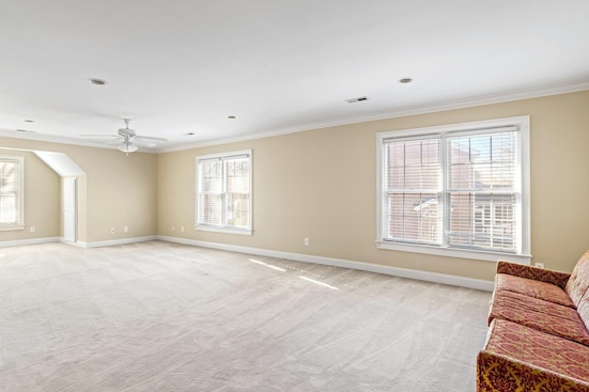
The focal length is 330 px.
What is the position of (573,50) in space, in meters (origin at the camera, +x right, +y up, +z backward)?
(2.51, 1.31, -2.94)

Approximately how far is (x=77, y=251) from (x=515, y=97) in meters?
8.46

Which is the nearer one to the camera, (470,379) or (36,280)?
(470,379)

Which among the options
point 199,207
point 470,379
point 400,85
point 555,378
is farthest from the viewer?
point 199,207

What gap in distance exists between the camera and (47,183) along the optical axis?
8.40 m

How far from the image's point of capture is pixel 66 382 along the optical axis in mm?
2194

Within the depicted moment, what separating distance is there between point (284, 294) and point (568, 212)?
3487 mm

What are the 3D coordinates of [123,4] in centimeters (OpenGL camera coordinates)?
(-114, 128, -219)

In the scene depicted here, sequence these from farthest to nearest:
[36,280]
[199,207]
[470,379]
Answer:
[199,207] > [36,280] > [470,379]

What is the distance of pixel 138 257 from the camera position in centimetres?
647

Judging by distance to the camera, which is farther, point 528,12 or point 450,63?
point 450,63

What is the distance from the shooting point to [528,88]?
3913mm

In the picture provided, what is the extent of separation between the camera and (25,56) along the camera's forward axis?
3.00 metres

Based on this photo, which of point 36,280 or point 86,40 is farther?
point 36,280

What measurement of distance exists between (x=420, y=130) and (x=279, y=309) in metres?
3.18

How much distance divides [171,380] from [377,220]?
3713 millimetres

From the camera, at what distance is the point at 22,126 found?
601 centimetres

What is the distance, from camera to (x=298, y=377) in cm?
228

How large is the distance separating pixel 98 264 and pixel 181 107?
3.31 metres

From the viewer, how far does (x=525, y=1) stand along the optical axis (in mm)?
2177

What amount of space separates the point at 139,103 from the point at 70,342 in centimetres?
310

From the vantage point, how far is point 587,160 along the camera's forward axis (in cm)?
370

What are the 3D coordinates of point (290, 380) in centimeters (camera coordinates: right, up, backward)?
(-3, -126, -224)
